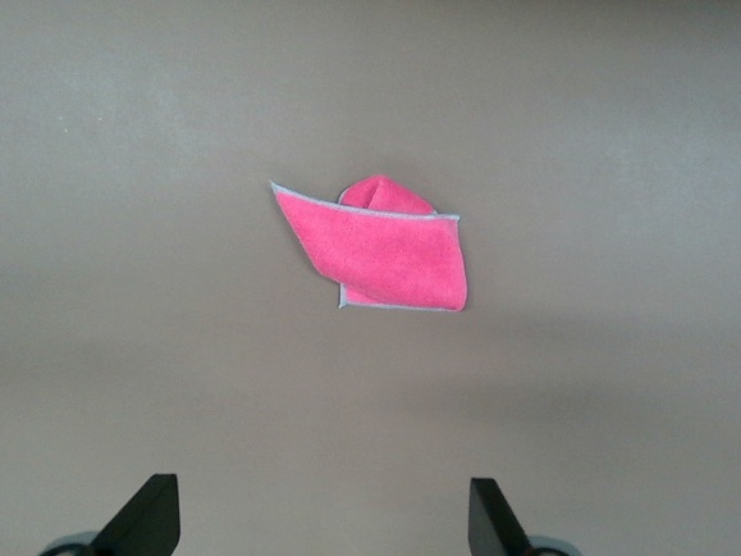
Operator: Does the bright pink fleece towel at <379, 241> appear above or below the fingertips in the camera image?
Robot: Above.
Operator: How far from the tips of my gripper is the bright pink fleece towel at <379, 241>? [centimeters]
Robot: Approx. 37.2 centimeters.
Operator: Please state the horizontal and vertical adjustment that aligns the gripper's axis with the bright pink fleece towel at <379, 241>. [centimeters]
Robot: Right 3.3 centimeters; up 8.6 centimeters.
